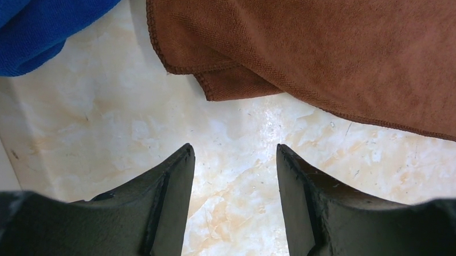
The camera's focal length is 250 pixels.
The side of the gripper that the brown towel @ (360,46) is on is the right.
The blue towel @ (40,11) sits 14.3 cm from the gripper's fingertips.
Along where the gripper points, the separation between its tips and the brown towel @ (360,46) is 12.5 cm.
